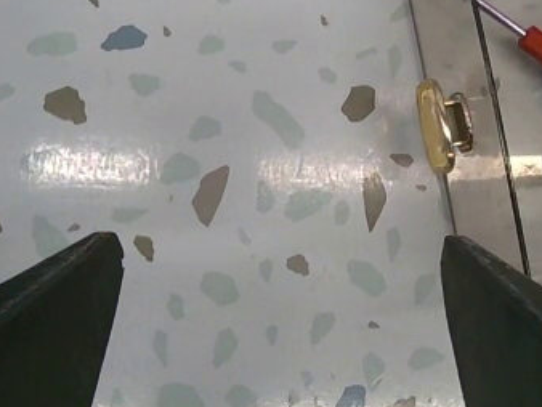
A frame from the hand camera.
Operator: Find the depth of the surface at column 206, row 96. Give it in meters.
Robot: Its depth is about 0.281 m.
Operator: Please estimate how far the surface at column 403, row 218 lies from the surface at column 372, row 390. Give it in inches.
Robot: Around 3.1 in.
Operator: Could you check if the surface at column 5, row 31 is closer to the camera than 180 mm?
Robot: No.
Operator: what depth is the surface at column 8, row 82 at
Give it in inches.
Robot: It's 10.8 in away.
